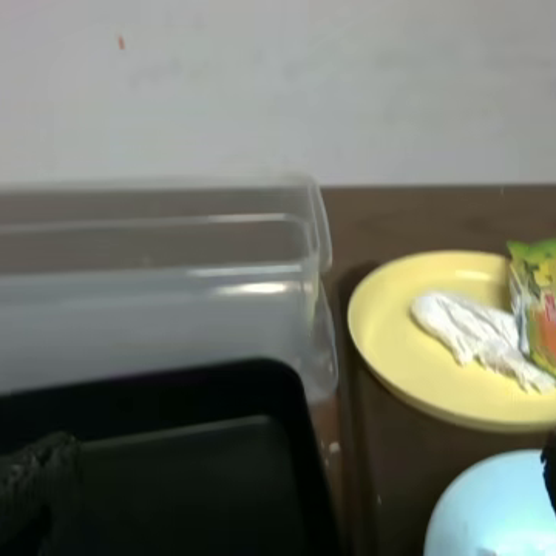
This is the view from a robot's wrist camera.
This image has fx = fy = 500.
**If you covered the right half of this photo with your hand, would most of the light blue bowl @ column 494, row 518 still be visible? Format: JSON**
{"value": "no"}

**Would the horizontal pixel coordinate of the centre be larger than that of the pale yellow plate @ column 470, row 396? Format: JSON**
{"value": "no"}

